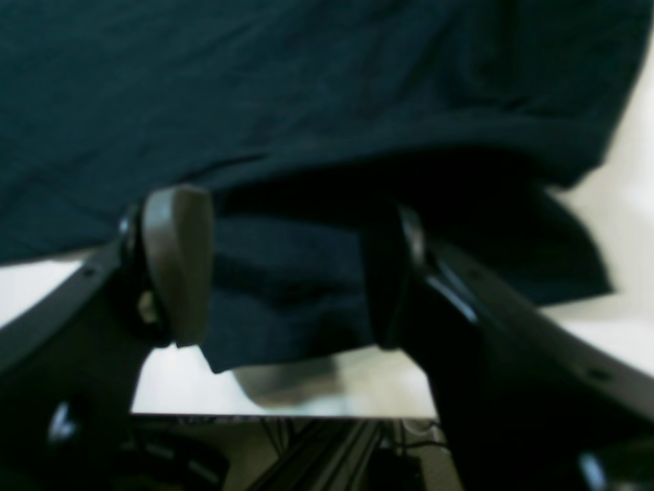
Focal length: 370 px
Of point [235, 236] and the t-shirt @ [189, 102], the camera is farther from the t-shirt @ [189, 102].
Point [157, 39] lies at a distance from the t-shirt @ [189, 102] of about 5.2 cm.
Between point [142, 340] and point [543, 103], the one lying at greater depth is point [543, 103].
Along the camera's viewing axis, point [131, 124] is 20.7 cm out.
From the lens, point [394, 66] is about 17.2 cm away.
